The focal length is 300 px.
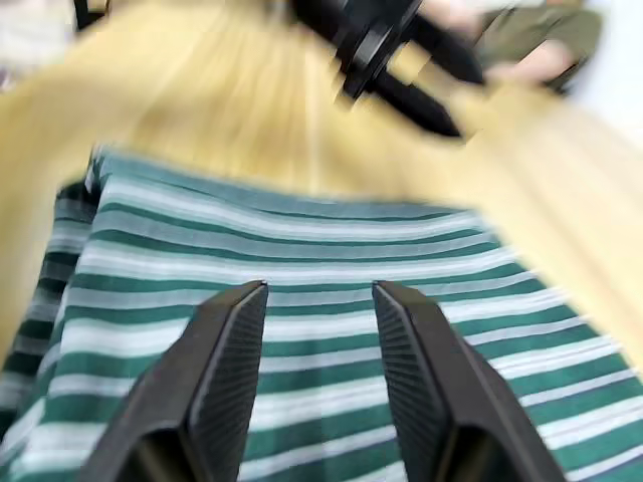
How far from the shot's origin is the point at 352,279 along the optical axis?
0.18 m

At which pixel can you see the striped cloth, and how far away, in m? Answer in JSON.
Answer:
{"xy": [300, 251], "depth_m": 0.189}

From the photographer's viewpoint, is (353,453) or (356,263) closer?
(353,453)

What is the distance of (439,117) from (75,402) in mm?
232

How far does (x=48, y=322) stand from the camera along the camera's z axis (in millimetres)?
126

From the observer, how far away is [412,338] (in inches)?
2.58

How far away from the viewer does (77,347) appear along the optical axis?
0.12 meters

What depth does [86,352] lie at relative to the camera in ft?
0.39

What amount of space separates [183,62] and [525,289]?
0.39 m

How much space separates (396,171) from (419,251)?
102mm

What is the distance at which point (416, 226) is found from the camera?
23.6cm

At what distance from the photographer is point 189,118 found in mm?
255

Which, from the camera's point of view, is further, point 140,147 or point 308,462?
point 140,147

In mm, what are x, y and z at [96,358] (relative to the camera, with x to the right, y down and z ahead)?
(-87, 39, 119)

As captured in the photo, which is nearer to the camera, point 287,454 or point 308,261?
point 287,454

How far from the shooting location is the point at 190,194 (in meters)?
0.18

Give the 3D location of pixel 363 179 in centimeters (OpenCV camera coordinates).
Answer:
(3.6, -6.9, 26.1)

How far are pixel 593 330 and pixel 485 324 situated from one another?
87 millimetres
